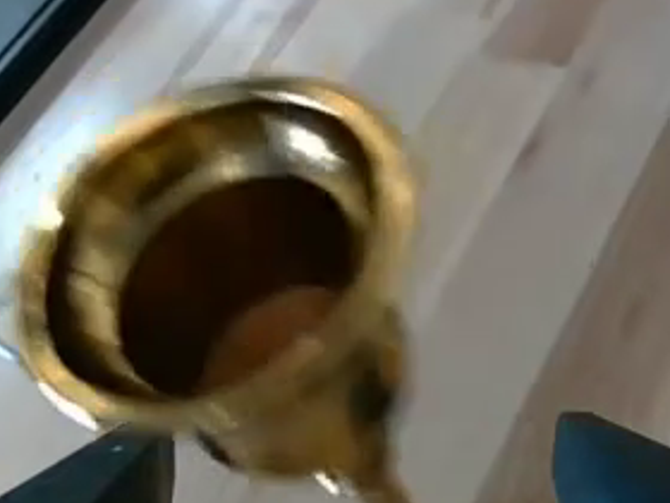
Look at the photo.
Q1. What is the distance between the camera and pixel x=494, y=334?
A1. Its depth is about 27 cm.

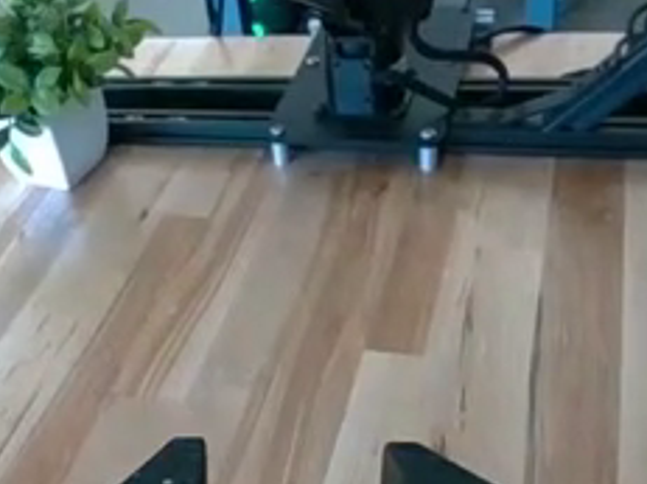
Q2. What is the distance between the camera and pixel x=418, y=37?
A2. Its depth is about 68 cm.

